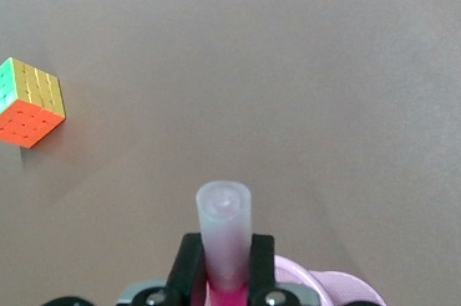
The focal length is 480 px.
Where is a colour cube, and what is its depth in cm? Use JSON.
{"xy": [20, 102], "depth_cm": 46.5}
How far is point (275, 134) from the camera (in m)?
0.369
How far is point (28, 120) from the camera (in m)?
0.487
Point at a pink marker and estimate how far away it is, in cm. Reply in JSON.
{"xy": [222, 200], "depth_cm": 14.7}
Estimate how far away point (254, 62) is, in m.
0.403
